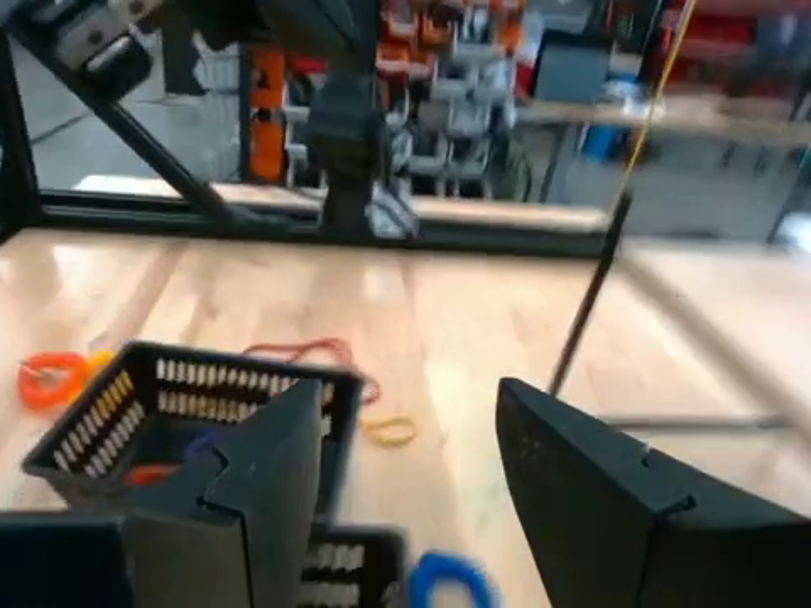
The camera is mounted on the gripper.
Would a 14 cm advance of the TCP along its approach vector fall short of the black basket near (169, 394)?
Yes
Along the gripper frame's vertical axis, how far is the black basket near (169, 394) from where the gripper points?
12.5 cm down
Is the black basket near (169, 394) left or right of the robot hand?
Left
